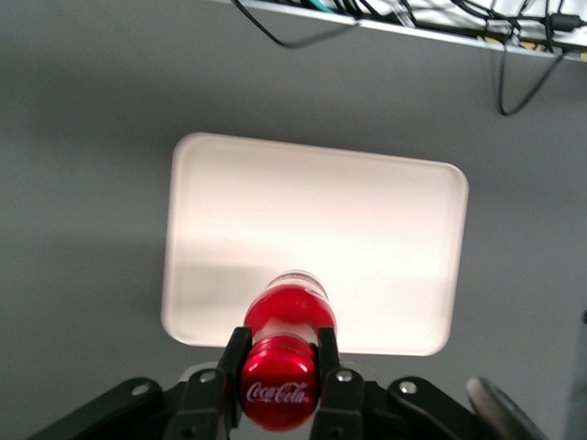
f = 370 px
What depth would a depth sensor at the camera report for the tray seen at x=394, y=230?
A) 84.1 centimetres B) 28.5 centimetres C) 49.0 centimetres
C) 49.0 centimetres

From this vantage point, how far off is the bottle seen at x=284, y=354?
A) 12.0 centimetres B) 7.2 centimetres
A) 12.0 centimetres

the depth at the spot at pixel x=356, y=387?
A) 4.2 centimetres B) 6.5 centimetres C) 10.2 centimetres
C) 10.2 centimetres

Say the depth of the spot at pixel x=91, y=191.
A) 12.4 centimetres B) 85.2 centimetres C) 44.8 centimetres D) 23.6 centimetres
C) 44.8 centimetres

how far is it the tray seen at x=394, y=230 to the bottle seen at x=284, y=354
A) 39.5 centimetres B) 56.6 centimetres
A) 39.5 centimetres

